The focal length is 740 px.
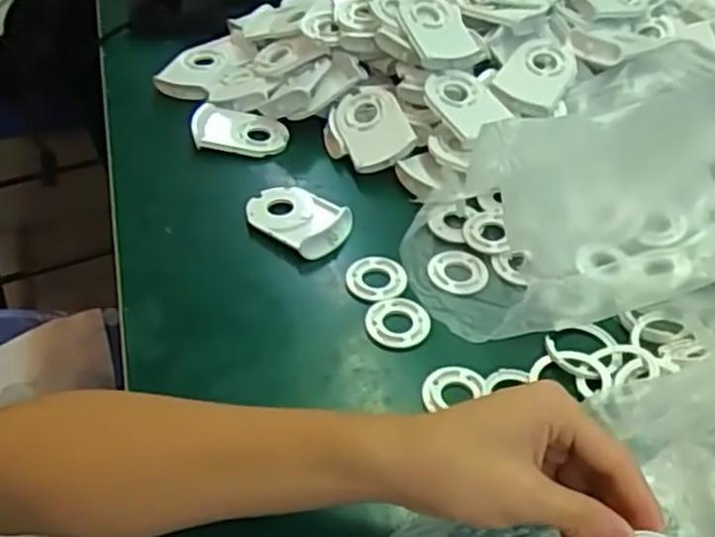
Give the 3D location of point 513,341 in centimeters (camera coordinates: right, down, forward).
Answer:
(10.7, 5.0, 50.5)

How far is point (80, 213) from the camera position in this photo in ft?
5.938

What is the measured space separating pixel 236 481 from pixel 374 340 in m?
0.171

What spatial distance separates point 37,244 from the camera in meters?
1.794

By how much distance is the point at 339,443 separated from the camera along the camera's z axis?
13.77 inches

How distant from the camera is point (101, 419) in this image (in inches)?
14.67

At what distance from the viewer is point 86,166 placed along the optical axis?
5.969 ft

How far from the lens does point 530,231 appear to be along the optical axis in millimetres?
560

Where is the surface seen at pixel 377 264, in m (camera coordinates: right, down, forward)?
(0.015, -0.003, 0.556)

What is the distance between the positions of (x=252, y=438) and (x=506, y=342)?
21.3cm

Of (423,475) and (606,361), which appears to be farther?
(606,361)

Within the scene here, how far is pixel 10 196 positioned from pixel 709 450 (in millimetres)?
1794

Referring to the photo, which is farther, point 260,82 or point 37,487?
point 260,82

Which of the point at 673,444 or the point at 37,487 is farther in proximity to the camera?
the point at 673,444

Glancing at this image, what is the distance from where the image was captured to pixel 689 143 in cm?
60.0

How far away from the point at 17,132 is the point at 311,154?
1.445 meters

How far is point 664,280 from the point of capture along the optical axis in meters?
0.522

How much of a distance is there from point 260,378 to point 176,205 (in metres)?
0.199

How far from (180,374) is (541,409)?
248 millimetres

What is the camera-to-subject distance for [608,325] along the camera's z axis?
52.0 cm

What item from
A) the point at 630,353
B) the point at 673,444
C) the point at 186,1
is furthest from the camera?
the point at 186,1

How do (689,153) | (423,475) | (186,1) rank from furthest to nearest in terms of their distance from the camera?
1. (186,1)
2. (689,153)
3. (423,475)

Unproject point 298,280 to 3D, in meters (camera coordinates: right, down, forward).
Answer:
(-0.044, 0.009, 0.553)
